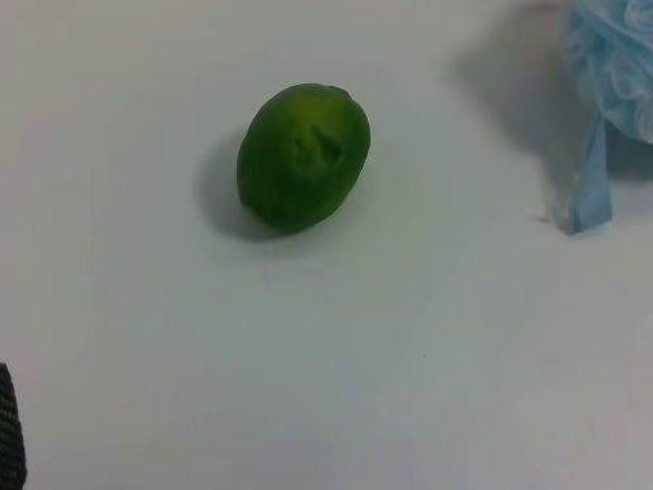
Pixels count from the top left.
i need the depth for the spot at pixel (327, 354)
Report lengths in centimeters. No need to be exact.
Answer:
30cm
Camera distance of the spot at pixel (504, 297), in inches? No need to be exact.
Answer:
12in
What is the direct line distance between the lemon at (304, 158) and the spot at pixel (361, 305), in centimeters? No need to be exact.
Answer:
6cm
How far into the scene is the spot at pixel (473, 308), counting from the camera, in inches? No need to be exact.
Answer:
12in
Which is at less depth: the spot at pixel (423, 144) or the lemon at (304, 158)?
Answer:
the lemon at (304, 158)
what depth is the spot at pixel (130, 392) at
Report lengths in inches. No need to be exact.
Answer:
11in
